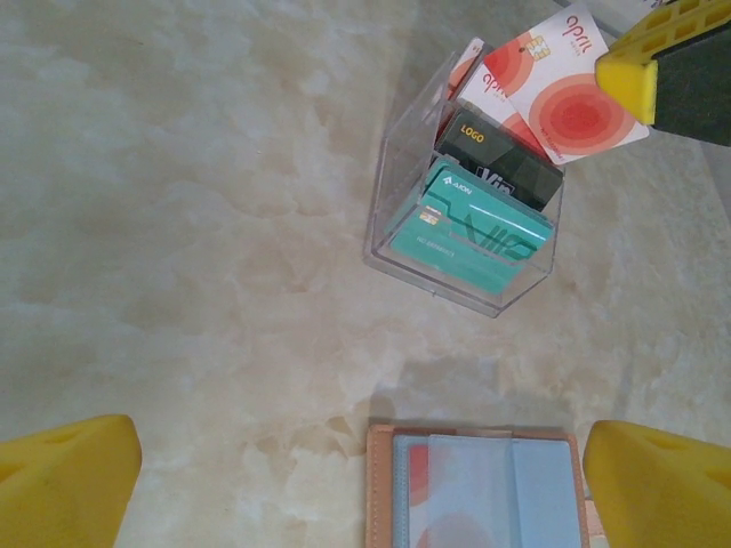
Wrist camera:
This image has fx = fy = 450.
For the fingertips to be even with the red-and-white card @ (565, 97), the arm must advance 0.19 metres.
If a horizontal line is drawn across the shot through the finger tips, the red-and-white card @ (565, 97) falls above it.
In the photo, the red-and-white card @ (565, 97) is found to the right of the gripper.
